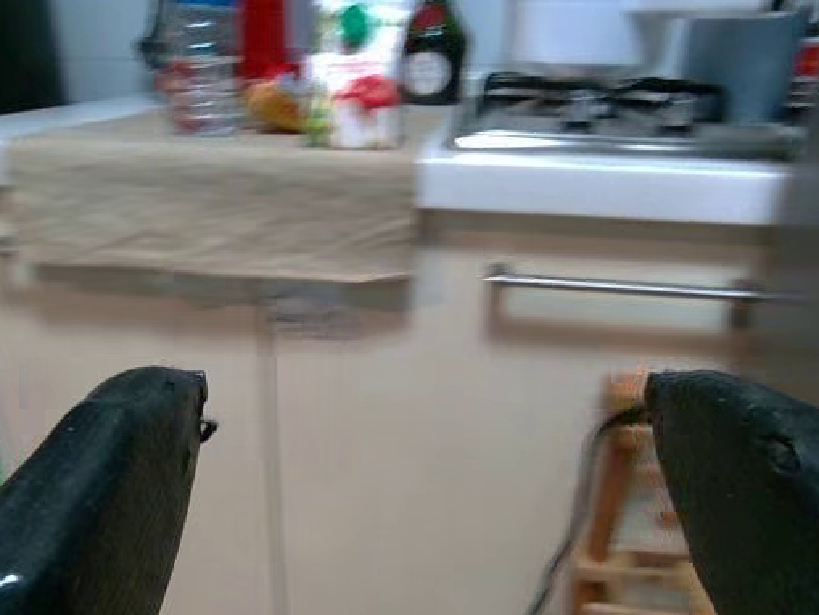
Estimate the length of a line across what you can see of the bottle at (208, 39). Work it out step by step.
Actual size ≈ 5.7 cm
Opposite edges: (166, 41), (237, 38)
Size in pixels = √((237 - 166)² + (41 - 38)²) = 71 px
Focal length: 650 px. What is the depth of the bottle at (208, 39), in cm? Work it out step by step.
Depth = focal length × actual size / size in pixels = 650 × 5.7 / 71 = 52.2 cm
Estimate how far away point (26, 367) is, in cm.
61.2
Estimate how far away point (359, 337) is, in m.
0.543
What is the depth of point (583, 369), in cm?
52.1
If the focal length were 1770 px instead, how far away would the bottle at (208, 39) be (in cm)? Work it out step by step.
Depth = focal length × actual size / size in pixels = 1770 × 5.7 / 71 = 142.1 cm
